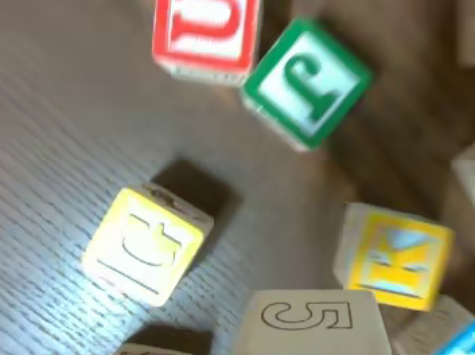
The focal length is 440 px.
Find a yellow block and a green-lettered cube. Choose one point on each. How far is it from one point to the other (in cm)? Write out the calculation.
Yellow block: pixel (405, 245), depth ≈ 14.7 cm
Green-lettered cube: pixel (310, 80), depth ≈ 13.6 cm
Difference in the image plane ≈ 6.1 cm
Depth difference = 14.7 - 13.6 = 1.1 cm
Total distance = sqrt(difference in the image plane^2 + depth difference^2) = sqrt(6.1^2 + 1.1^2) = 6.2 cm
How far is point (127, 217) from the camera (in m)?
0.139
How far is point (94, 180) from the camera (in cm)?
16.5
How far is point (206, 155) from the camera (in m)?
0.167
